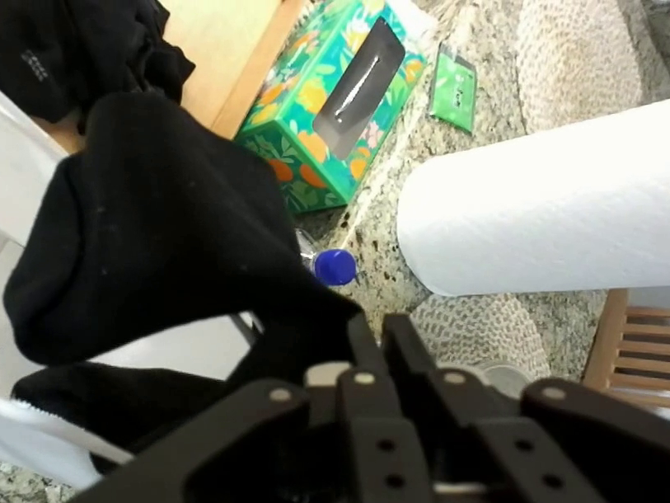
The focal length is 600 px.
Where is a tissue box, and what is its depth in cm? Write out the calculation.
Location: (344, 75)
Endpoints: (272, 69), (386, 132)
Size in the image = sqrt((386 - 272)^2 + (132 - 69)^2) = 130 px
Real size ≈ 13.9 cm
Depth = focal length * real size / size in the image = 600 * 13.9 / 130 = 64.2 cm
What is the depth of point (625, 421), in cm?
11.3
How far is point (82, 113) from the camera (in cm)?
52.4
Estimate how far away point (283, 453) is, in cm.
12.0
